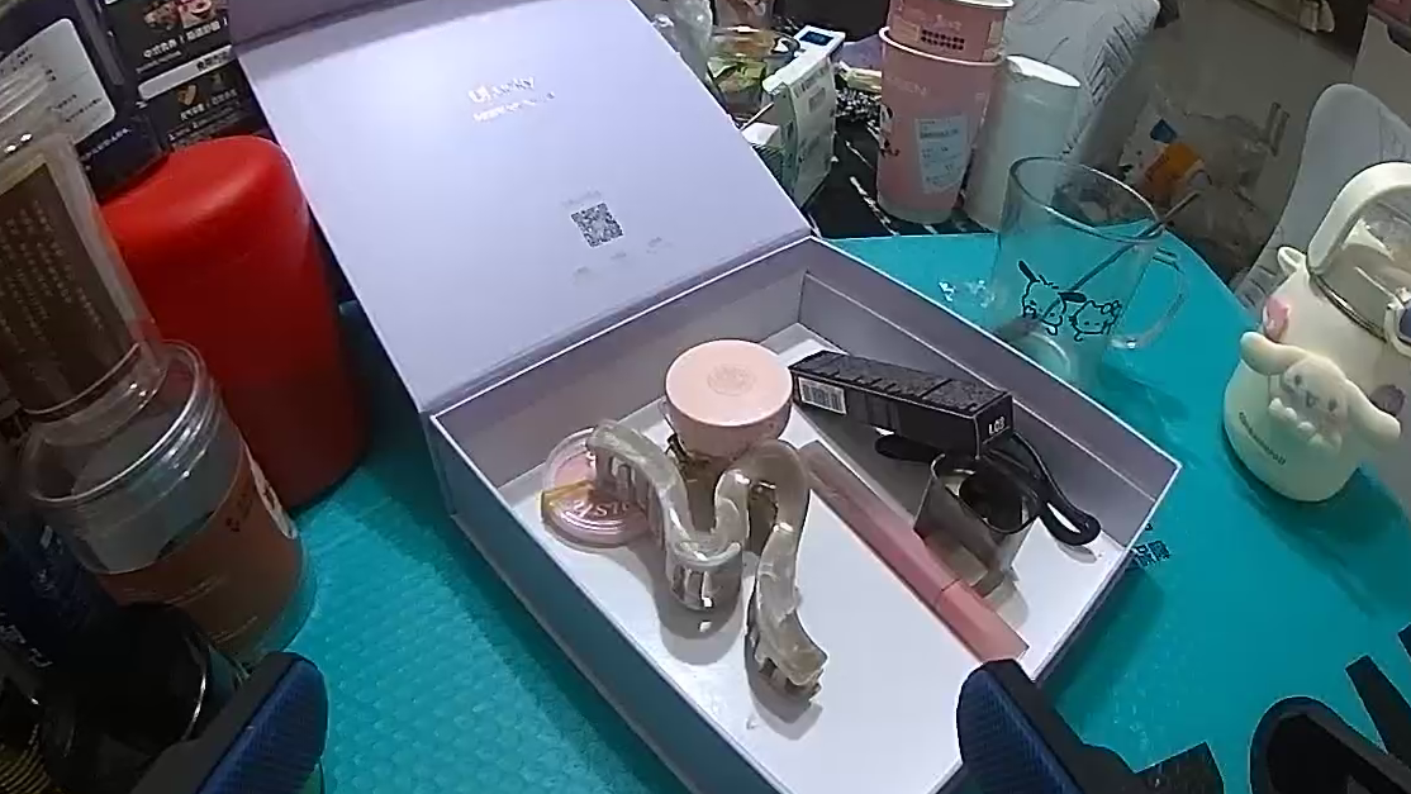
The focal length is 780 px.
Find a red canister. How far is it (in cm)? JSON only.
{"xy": [219, 243], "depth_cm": 25.2}
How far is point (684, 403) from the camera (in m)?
0.30
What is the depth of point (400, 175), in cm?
32.0
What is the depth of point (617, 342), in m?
0.34
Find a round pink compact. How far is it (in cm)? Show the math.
Location: (726, 393)
Endpoints: (665, 399), (790, 399)
Size in the image = 790 − 665 = 125 px
True size ≈ 4.9 cm
Distance = focal length × true size / size in the image = 780 × 4.9 / 125 = 30.6 cm
